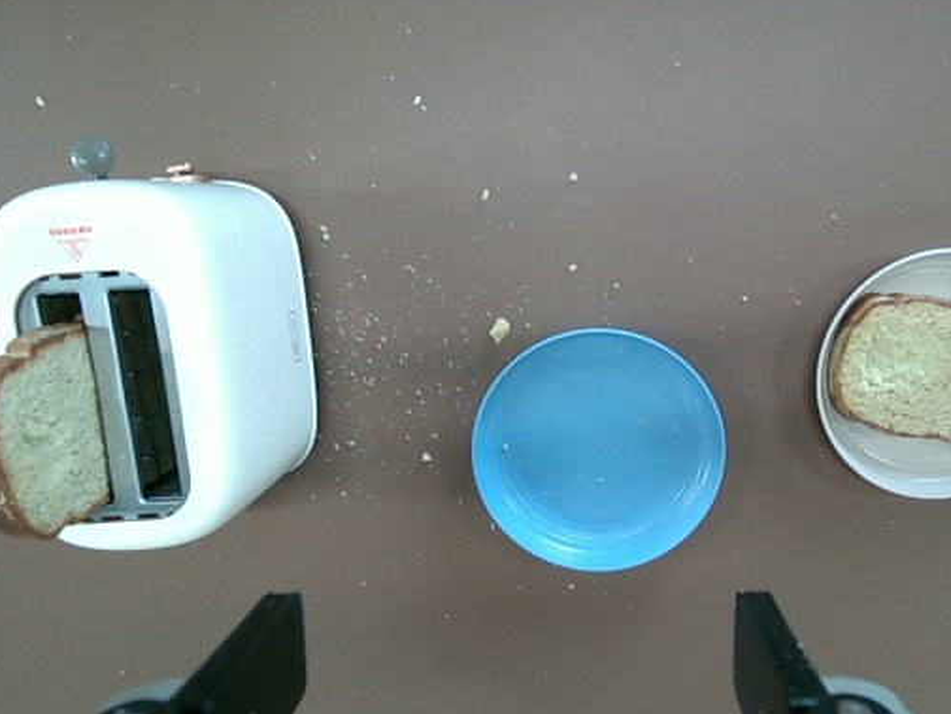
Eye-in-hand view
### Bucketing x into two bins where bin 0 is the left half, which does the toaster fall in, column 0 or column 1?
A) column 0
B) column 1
A)

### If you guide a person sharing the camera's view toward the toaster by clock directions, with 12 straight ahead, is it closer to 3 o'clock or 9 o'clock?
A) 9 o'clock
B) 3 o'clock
A)

